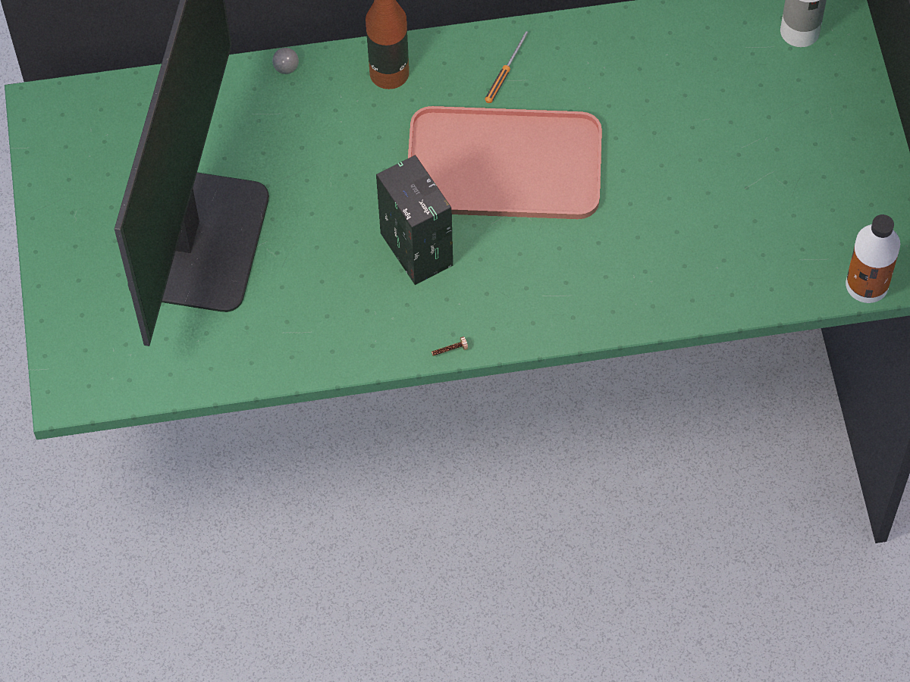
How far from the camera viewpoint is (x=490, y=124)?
3.798m

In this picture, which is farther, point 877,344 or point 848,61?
point 877,344

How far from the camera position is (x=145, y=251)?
3.357 metres

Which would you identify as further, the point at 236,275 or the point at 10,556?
the point at 10,556

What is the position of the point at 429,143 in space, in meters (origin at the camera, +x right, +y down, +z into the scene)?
(-0.038, -0.293, 3.784)

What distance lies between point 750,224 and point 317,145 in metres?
0.651

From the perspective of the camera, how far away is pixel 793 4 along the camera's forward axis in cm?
377.8

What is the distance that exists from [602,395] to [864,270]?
3.349ft

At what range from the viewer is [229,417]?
14.822 feet

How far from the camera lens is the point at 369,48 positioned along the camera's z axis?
148.21 inches

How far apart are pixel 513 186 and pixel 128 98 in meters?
0.599

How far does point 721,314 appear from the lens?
11.956 ft

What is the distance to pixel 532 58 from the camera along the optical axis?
151.85 inches

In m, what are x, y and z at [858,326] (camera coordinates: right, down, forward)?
(0.677, -0.025, 4.282)

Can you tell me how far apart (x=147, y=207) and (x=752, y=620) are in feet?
4.906

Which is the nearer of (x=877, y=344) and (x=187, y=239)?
(x=187, y=239)

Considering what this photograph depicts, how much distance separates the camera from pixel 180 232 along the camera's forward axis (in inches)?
143.39
